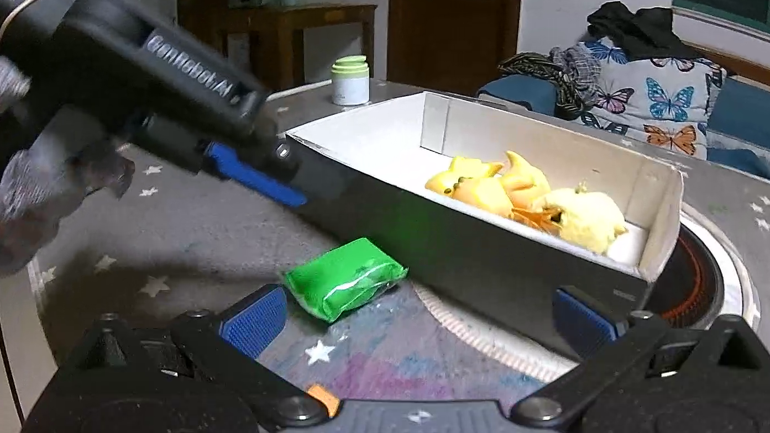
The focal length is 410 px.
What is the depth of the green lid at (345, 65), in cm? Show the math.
Real size ~ 5.8 cm
Opposite edges: (332, 66), (367, 64)
Apparent size = sqrt((367 - 332)**2 + (66 - 64)**2) = 35 px
Distance = focal length * real size / apparent size = 410 * 5.8 / 35 = 67.9 cm
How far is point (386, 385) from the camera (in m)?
0.198
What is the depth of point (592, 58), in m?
1.516
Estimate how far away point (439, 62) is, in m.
2.539
